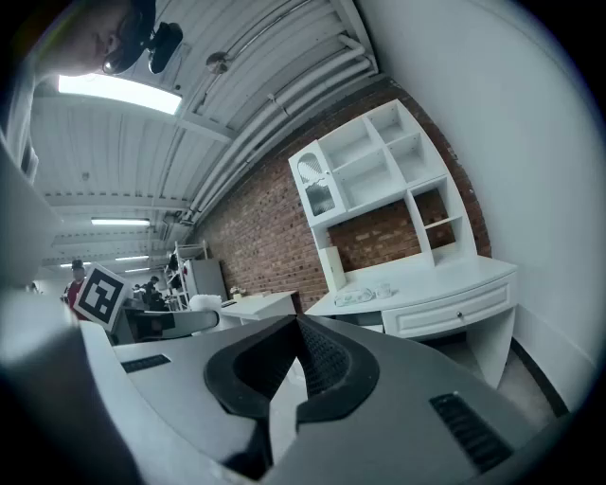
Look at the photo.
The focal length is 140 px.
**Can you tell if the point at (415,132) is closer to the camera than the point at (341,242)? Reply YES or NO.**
YES.

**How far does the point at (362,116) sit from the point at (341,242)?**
1012 mm.

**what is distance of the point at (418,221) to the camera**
705 mm.

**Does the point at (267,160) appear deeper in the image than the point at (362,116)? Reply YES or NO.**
YES.

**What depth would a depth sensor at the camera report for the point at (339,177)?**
1035 mm.

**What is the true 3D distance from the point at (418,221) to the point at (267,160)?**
1741 mm.

